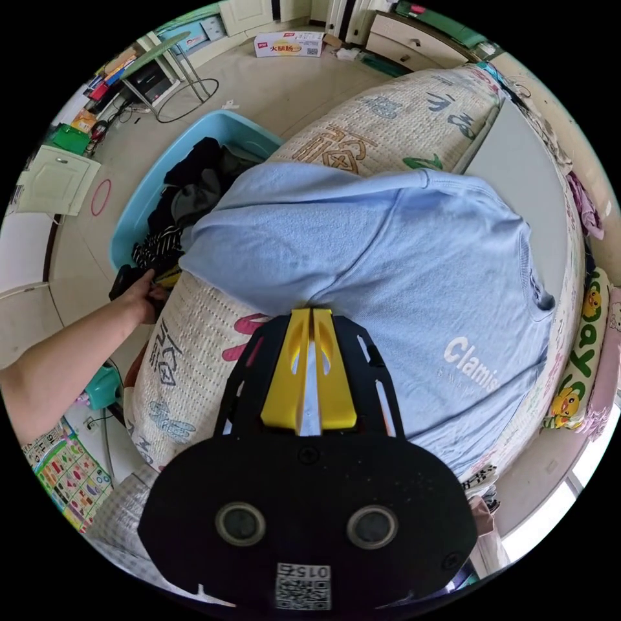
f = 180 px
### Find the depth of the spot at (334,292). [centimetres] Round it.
It's about 14 centimetres away.

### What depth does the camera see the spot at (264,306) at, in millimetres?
Depth: 139 millimetres.

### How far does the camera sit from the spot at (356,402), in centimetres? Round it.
Looks like 7 centimetres.

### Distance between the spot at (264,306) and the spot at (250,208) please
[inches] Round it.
About 3 inches, straight-line.

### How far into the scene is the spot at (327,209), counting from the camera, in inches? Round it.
I'd say 5 inches.

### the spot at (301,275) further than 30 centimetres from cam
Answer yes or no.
no

